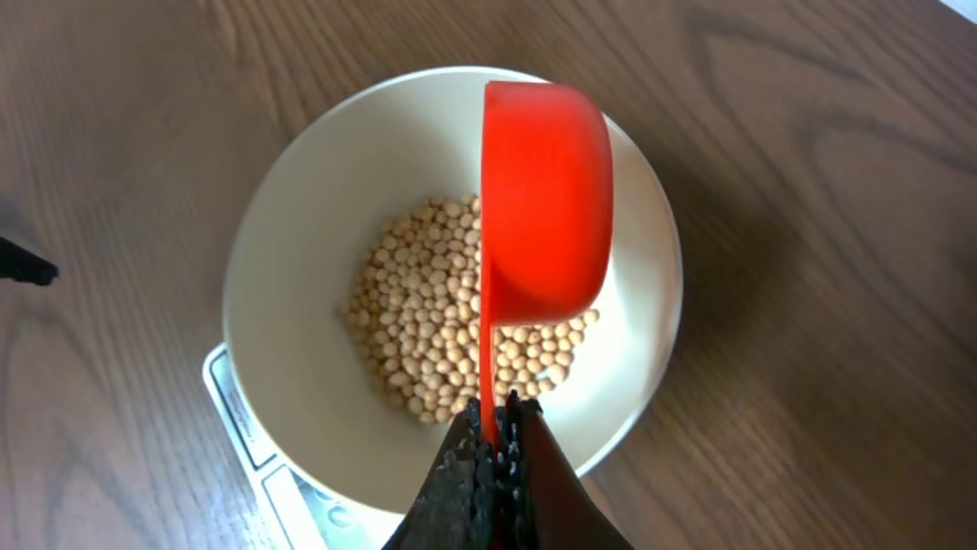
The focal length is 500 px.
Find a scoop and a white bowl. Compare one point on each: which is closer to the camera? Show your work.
Scoop: pixel (547, 177), depth ≈ 10.3 cm
White bowl: pixel (388, 152), depth ≈ 22.5 cm
Comparison: 10.3 < 22.5
Closer: scoop
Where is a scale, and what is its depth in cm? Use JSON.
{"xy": [310, 520], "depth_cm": 24.7}
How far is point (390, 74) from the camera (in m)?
0.333
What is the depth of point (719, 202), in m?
0.269
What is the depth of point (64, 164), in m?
0.365
